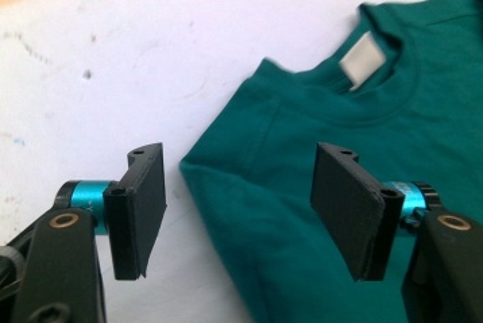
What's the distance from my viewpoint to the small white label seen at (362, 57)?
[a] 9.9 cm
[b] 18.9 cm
b
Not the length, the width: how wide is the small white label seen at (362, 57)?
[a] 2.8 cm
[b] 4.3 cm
a
